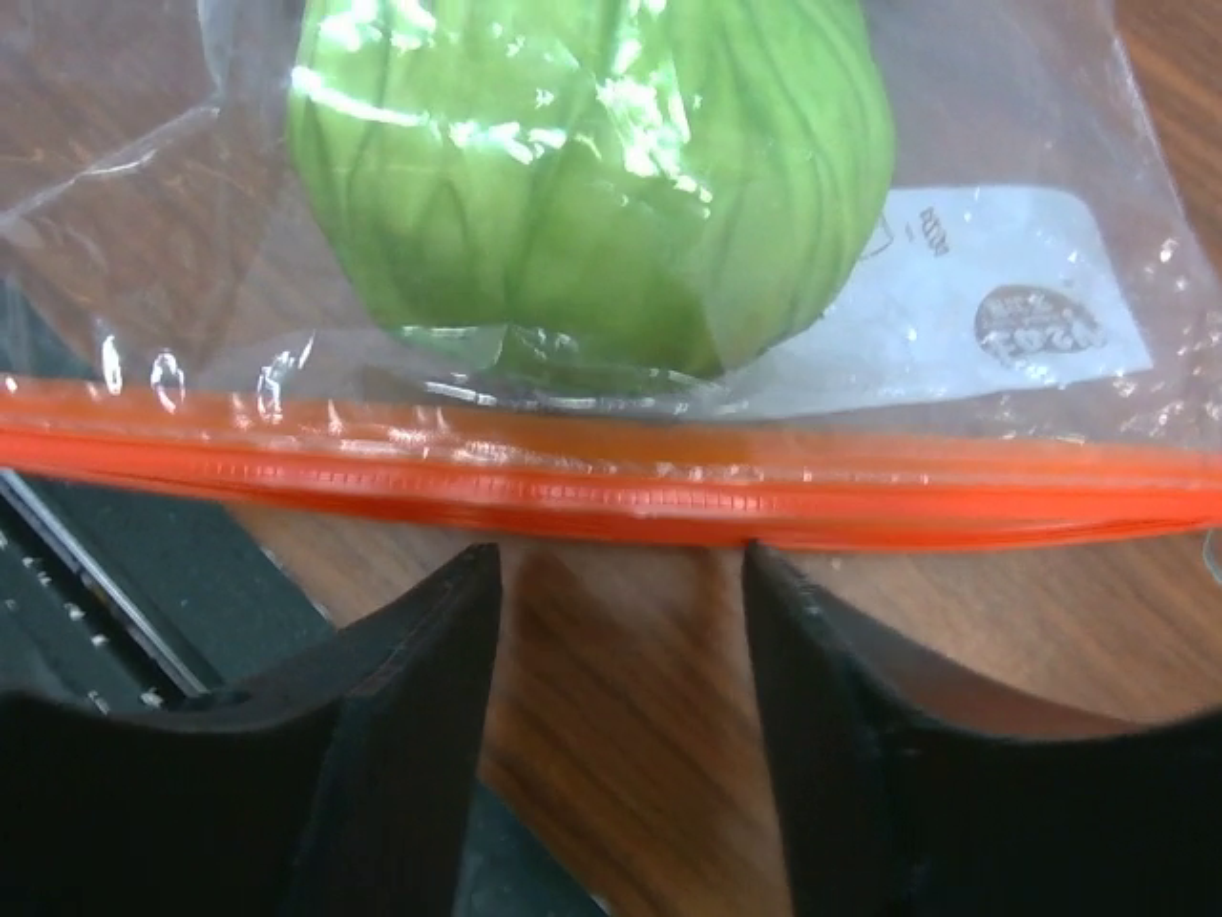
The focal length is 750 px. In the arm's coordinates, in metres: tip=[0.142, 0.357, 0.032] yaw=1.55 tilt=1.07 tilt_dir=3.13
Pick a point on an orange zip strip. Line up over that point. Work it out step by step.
Orange zip strip: pixel (611, 488)
Spot straight below the gripper: (620, 567)
Error right in the picture ≈ -0.001 m
Error up in the picture ≈ 0.012 m
Picture right, in the arm's axes = (cos(yaw), sin(yaw)) = (cos(1.55), sin(1.55)) = (0.021, 1.000)
Picture up, in the arm's axes = (-sin(yaw), cos(yaw)) = (-1.000, 0.021)
Move = error right * picture right + error up * picture up = -0.001 * (0.021, 1.000) + 0.012 * (-1.000, 0.021) = (-0.012, -0.001) m
Target = tip + move = (0.142, 0.357) + (-0.012, -0.001) = (0.130, 0.356) m
Length of the move = sqrt((-0.012)^2 + (-0.001)^2) = 0.012 m
Lined up before moving (within 0.02 m)? 0.012 < 0.02, so yes
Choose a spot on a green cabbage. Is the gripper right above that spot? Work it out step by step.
Green cabbage: pixel (592, 172)
Spot straight below the gripper: (620, 567)
Error right in the picture ≈ -0.003 m
Error up in the picture ≈ 0.045 m
Picture right, in the arm's axes = (cos(yaw), sin(yaw)) = (cos(1.55), sin(1.55)) = (0.021, 1.000)
Picture up, in the arm's axes = (-sin(yaw), cos(yaw)) = (-1.000, 0.021)
Move = error right * picture right + error up * picture up = -0.003 * (0.021, 1.000) + 0.045 * (-1.000, 0.021) = (-0.045, -0.002) m
Target = tip + move = (0.142, 0.357) + (-0.045, -0.002) = (0.097, 0.355) m
Length of the move = sqrt((-0.045)^2 + (-0.002)^2) = 0.045 m
Lined up (within 0.02 m)? 0.045 >= 0.02, so no
